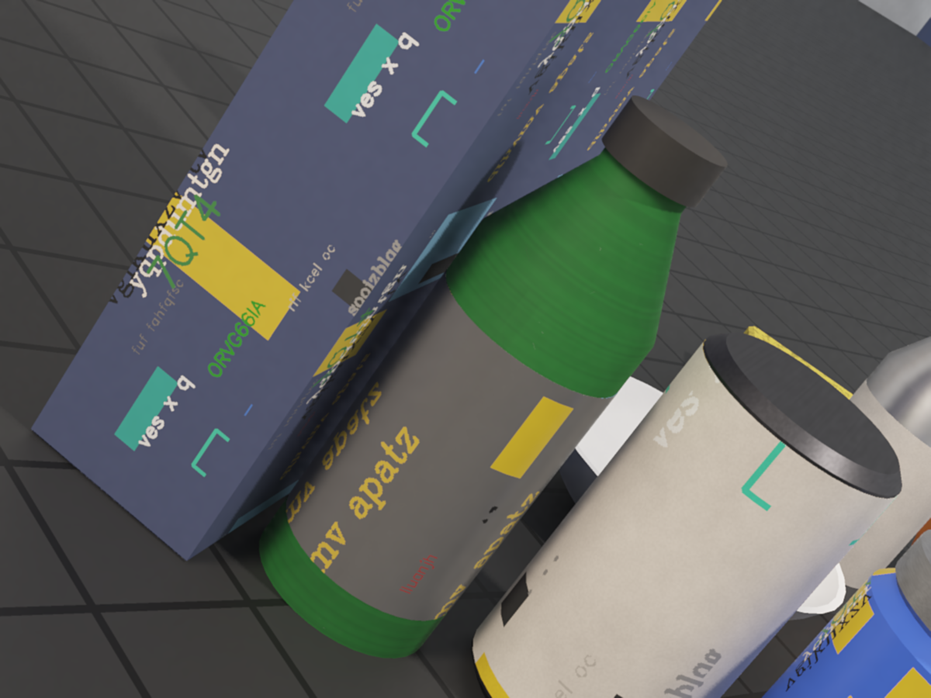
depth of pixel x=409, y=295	0.437 metres
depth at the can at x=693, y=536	0.419 metres
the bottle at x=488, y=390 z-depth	0.408 metres
